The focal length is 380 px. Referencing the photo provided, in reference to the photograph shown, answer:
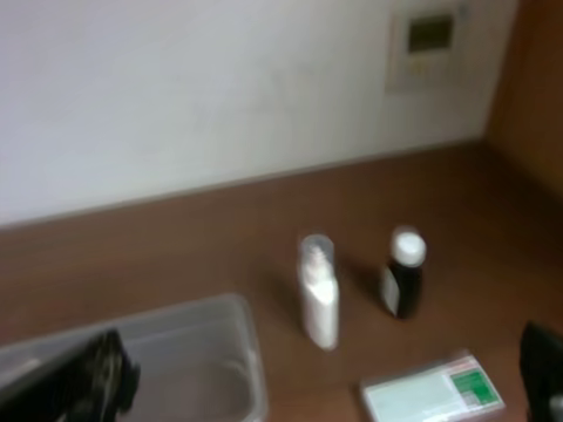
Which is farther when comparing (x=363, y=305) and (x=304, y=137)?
(x=304, y=137)

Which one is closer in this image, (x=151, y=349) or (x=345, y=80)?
(x=151, y=349)

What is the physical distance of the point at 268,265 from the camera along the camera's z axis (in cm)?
54.1

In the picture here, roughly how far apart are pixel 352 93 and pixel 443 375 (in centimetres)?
45.9

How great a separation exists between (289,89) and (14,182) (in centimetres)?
46.3

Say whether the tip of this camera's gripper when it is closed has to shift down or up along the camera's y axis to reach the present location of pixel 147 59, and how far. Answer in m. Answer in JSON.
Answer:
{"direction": "up", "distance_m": 0.250}

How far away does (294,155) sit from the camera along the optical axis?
701 mm

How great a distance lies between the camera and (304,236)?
1.906ft

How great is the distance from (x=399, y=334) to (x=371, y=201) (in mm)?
252

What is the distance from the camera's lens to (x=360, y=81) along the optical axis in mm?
632

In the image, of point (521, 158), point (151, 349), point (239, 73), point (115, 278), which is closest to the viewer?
point (151, 349)

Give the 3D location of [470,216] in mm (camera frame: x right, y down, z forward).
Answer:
(301, 8, 585)

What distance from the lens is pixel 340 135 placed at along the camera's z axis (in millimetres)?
692

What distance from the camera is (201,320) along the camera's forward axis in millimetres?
394

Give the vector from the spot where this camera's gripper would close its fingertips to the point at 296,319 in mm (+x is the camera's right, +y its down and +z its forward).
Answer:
(13, 99, 376)

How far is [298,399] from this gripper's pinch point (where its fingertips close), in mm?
344

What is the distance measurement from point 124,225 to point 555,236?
0.669 meters

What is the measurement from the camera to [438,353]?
1.371ft

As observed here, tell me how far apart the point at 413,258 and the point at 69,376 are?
1.209ft

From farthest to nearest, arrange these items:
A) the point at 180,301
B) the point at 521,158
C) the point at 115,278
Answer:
the point at 521,158, the point at 115,278, the point at 180,301

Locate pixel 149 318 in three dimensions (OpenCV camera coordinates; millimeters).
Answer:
(-128, 105, 380)

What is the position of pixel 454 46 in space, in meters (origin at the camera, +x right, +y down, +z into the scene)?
(0.293, -0.279, 0.621)

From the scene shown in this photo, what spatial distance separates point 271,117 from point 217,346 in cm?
38.1

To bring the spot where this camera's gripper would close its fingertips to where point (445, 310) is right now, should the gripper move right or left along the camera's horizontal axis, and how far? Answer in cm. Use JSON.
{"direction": "right", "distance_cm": 19.7}

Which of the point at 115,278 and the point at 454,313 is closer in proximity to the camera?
the point at 454,313

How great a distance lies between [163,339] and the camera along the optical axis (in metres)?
0.400

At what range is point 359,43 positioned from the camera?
0.590m
